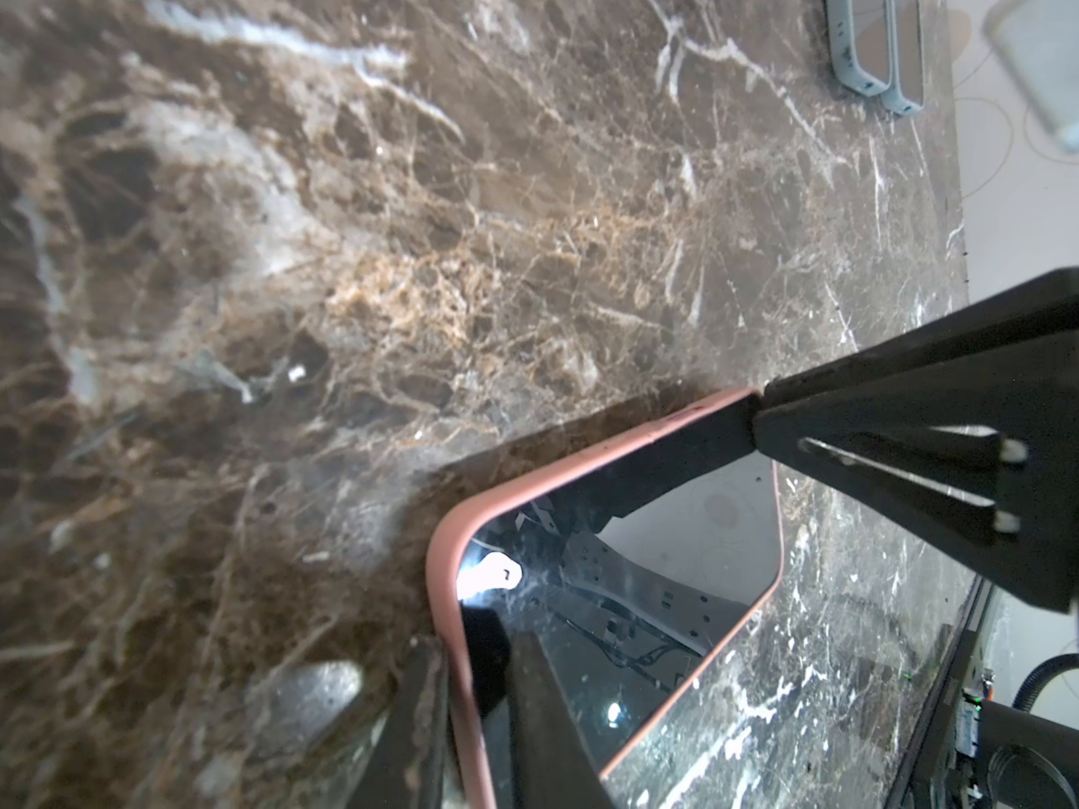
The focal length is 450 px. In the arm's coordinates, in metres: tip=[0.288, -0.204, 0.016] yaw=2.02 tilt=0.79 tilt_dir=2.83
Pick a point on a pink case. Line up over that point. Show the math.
Pink case: pixel (447, 560)
Going straight down, the gripper lands at: (472, 666)
Error right in the image ~ -0.005 m
Error up in the image ~ 0.021 m
Image right, in the arm's axes = (cos(yaw), sin(yaw)) = (cos(2.02), sin(2.02)) = (-0.434, 0.901)
Image up, in the arm's axes = (-sin(yaw), cos(yaw)) = (-0.901, -0.434)
Move = error right * image right + error up * image up = -0.005 * (-0.434, 0.901) + 0.021 * (-0.901, -0.434) = (-0.017, -0.014) m
New position = tip + move = (0.288, -0.204) + (-0.017, -0.014) = (0.271, -0.218) m
Distance to move = sqrt((-0.017)**2 + (-0.014)**2) = 0.022 m
Already lined up (within 0.02 m)? 0.022 >= 0.02, so no
